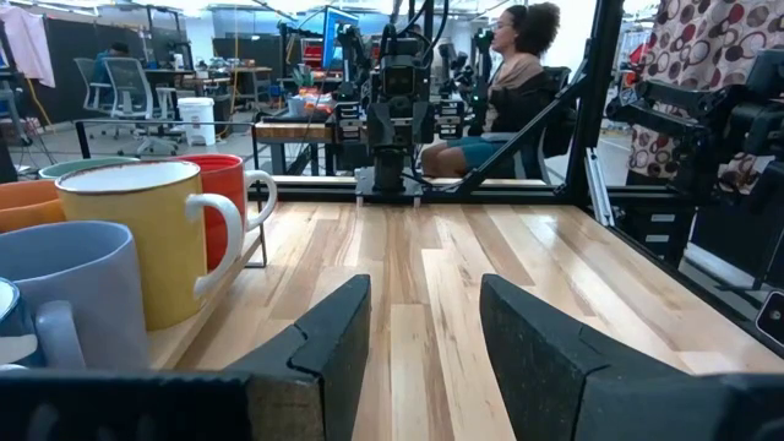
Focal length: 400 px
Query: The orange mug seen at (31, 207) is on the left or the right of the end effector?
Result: left
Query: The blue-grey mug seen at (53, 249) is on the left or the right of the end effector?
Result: left
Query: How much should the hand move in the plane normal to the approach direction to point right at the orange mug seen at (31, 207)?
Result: left 27.5cm, down 3.1cm
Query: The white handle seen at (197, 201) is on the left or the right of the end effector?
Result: left
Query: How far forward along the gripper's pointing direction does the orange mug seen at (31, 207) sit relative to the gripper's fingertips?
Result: 17.5cm
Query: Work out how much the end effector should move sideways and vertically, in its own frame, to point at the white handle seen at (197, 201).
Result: left 15.8cm, down 2.9cm
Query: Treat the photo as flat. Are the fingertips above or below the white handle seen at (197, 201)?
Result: below
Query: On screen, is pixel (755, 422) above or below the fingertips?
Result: below
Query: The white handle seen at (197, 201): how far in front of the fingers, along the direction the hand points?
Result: 18.6cm
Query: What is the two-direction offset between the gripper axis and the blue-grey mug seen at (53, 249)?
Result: left 23.1cm, down 4.6cm
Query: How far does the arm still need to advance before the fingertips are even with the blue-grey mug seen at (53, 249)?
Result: 13.5cm
